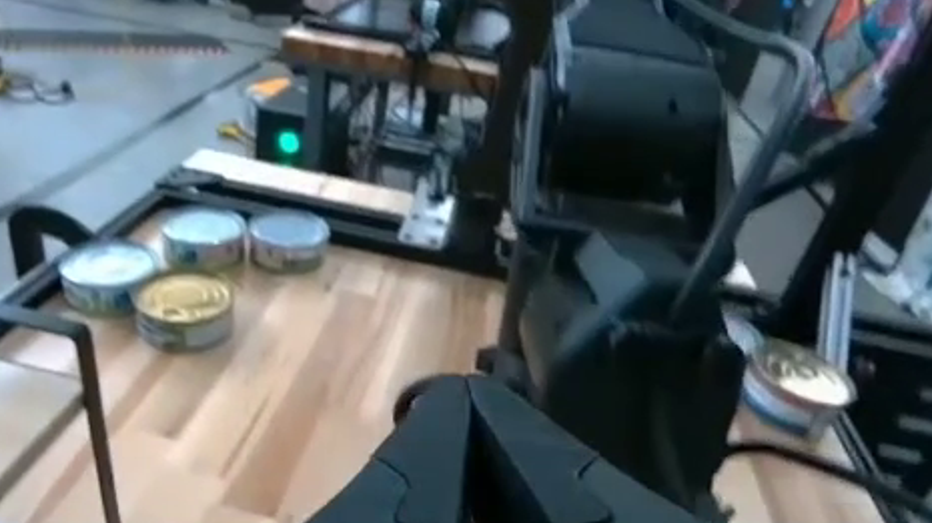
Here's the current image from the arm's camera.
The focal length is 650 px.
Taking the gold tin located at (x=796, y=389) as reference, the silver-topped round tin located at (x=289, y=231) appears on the left side in the photo.
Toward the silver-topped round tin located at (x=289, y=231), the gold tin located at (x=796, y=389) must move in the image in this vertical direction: up.
